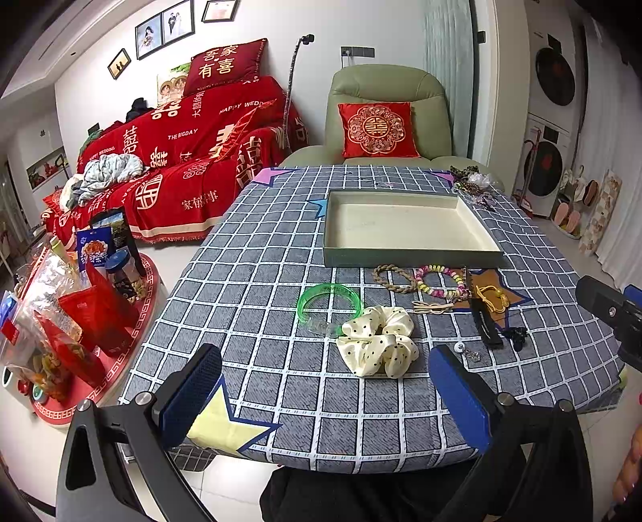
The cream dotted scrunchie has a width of 0.079 meters.
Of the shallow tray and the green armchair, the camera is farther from the green armchair.
